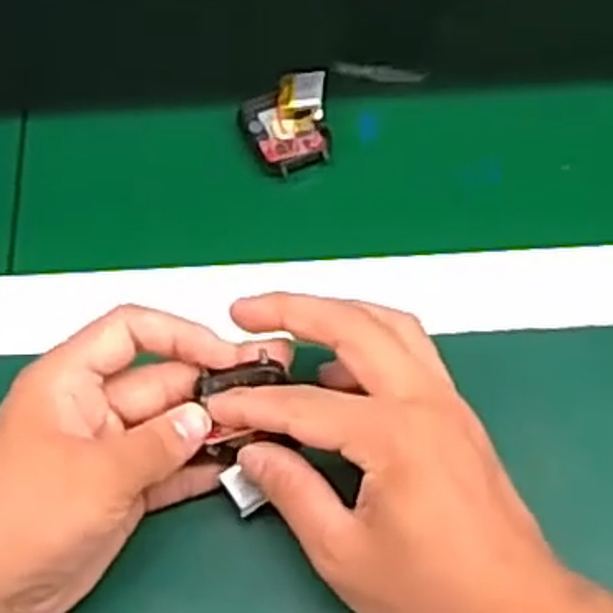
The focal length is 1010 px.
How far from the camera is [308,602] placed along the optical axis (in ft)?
1.252

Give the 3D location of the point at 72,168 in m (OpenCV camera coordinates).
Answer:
(-0.115, -0.066, 0.494)

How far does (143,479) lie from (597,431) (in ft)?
0.617

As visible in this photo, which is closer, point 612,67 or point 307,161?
point 307,161

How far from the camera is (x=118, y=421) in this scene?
376 mm

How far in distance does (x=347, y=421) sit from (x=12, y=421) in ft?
0.386

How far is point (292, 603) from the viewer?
382mm

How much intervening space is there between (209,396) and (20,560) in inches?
3.72

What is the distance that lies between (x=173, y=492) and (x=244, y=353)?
0.067 m

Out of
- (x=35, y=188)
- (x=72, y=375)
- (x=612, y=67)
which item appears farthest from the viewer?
(x=612, y=67)

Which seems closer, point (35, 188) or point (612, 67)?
point (35, 188)

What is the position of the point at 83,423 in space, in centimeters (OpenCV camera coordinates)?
(-8.1, 4.3, 35.9)

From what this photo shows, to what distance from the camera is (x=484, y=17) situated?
4.173ft

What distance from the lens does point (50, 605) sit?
35.1 cm

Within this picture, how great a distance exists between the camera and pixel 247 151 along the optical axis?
49.7 cm

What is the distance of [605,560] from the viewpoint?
0.385 meters

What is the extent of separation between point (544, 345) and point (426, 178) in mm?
106

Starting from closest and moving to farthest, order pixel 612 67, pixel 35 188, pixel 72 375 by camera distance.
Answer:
pixel 72 375, pixel 35 188, pixel 612 67

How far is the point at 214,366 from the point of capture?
371 millimetres

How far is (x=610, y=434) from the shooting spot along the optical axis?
415mm

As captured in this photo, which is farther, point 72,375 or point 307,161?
point 307,161

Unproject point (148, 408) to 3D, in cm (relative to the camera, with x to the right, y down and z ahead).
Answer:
(-6.0, 3.9, 37.7)

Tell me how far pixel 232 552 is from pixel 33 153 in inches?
9.02
